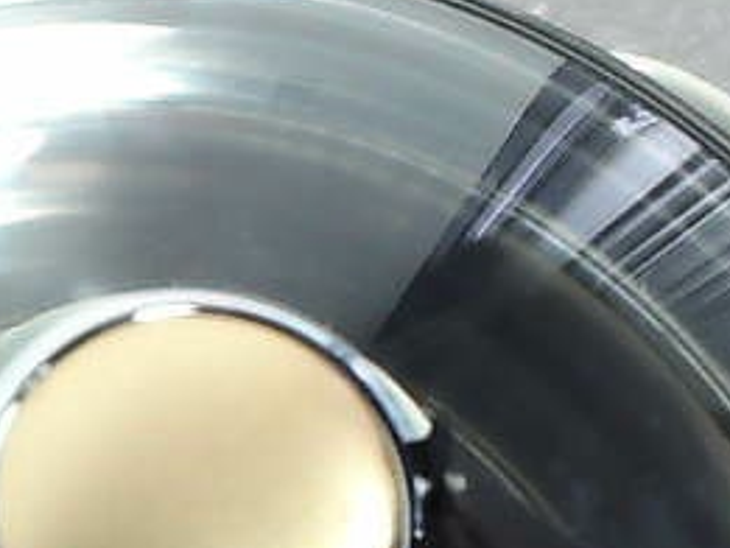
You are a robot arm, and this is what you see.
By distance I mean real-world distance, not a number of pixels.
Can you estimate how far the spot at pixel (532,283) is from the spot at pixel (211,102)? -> approx. 2.2 inches
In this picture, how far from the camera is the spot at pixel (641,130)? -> approx. 7.5 inches
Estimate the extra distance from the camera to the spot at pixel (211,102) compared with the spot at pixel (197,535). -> approx. 3.3 inches
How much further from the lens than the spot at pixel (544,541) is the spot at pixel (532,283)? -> approx. 3.2 inches
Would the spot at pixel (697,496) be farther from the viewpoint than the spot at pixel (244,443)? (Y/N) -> Y
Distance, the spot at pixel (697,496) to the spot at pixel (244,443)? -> approx. 3.7 inches
